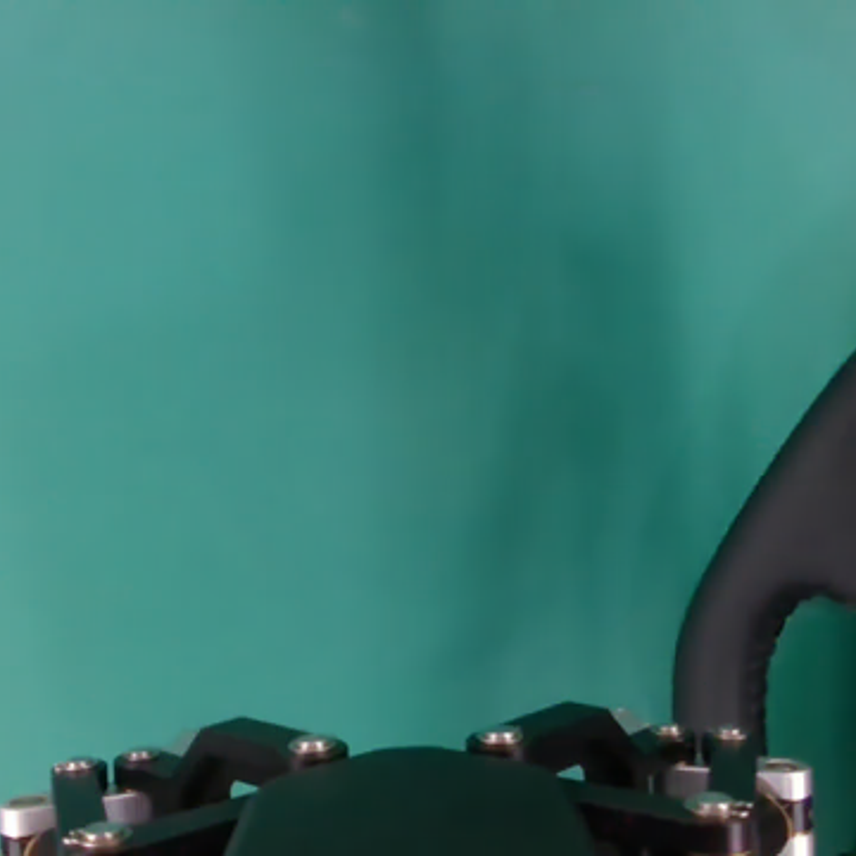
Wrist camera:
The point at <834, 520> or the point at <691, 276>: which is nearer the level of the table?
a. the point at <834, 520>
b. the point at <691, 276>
b
